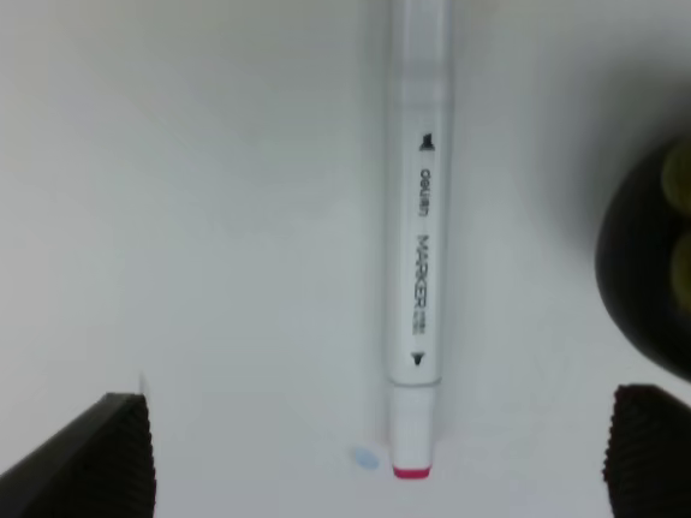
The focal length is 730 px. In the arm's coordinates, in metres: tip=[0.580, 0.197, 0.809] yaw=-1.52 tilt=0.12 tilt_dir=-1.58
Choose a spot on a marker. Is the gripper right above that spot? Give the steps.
Marker: pixel (417, 218)
Spot straight below the gripper: (340, 239)
Offset right in the picture ≈ 0.018 m
Offset up in the picture ≈ 0.009 m
Picture right, in the arm's axes = (cos(yaw), sin(yaw)) = (cos(-1.52), sin(-1.52)) = (0.051, -0.999)
Picture up, in the arm's axes = (-sin(yaw), cos(yaw)) = (0.999, 0.051)
Move = offset right · picture right + offset up · picture up = 0.018 · (0.051, -0.999) + 0.009 · (0.999, 0.051) = (0.010, -0.018) m
Goal = tip + move = (0.580, 0.197) + (0.010, -0.018) = (0.590, 0.179) m
Distance to move = √(0.010² + (-0.018)²) = 0.021 m
Lined up (within 0.02 m)? 0.021 ≥ 0.02, so no
